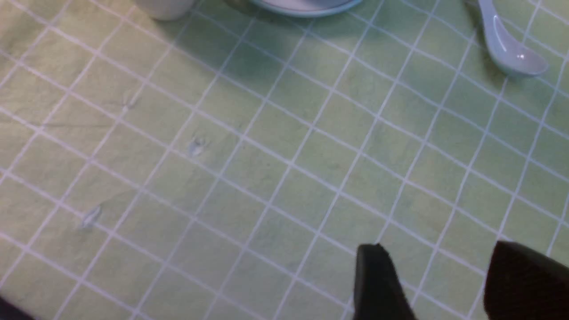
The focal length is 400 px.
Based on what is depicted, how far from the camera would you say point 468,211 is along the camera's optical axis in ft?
1.172

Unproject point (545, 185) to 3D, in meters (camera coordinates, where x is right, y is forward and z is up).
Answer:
(0.242, 0.372, -0.024)

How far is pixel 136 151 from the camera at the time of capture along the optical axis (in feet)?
1.106

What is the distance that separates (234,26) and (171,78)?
0.250ft

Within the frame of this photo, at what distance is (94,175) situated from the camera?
1.078 ft

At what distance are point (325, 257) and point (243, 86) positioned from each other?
165mm

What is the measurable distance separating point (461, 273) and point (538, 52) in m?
0.239

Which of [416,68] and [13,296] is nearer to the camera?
[13,296]

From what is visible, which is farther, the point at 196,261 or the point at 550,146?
the point at 550,146

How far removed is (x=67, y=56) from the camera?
35.0cm

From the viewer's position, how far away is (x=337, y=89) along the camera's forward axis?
0.371 m

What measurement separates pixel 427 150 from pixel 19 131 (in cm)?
34.6

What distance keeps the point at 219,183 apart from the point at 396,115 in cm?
17.2

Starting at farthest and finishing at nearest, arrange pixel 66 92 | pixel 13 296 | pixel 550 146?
pixel 550 146
pixel 66 92
pixel 13 296

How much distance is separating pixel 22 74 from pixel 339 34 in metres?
0.277

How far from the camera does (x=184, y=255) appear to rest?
1.054 feet

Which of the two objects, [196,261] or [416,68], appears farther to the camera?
[416,68]

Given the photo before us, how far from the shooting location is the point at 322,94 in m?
0.368

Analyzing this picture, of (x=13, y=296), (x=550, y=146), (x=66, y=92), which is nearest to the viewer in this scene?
(x=13, y=296)

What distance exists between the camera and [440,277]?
34.0 centimetres

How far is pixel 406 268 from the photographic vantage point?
1.112 feet

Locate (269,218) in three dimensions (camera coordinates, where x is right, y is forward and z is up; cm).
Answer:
(-1.2, 33.6, -4.9)

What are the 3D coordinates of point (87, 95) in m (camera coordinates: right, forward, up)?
(-0.164, 0.344, 0.054)
